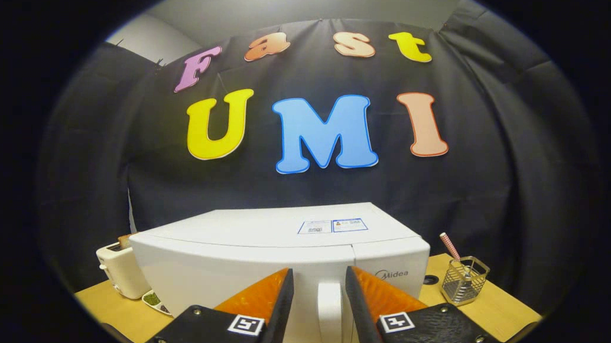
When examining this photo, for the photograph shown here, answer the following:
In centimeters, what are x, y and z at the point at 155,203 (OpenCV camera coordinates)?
(-71.3, 14.0, 69.7)

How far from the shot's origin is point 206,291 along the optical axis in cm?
15.5

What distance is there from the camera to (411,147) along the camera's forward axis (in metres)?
0.57

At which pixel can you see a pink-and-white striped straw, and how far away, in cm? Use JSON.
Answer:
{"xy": [450, 245], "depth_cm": 29.2}

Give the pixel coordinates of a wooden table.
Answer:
(486,313)

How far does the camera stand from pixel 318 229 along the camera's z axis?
227mm

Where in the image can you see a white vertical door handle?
(330, 319)

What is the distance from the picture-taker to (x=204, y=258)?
0.16m

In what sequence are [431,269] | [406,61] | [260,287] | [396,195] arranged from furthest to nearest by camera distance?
[406,61], [396,195], [431,269], [260,287]

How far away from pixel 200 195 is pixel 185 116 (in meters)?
0.42

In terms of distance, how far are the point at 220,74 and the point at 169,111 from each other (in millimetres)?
323

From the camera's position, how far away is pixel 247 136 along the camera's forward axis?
0.67 meters

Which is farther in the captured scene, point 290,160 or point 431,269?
point 290,160

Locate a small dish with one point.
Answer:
(155, 301)

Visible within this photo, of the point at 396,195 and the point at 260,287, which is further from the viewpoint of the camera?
the point at 396,195

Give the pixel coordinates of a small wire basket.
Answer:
(464,280)

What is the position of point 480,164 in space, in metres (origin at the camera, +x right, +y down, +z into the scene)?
(0.629, -0.057, 0.490)

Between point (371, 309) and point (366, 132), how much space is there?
1.983ft

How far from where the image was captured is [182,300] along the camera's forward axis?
0.522ft

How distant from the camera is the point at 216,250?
0.559 ft

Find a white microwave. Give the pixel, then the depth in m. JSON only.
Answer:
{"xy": [268, 251], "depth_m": 0.165}

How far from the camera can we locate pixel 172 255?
0.17 metres

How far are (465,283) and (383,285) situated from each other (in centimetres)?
32.7
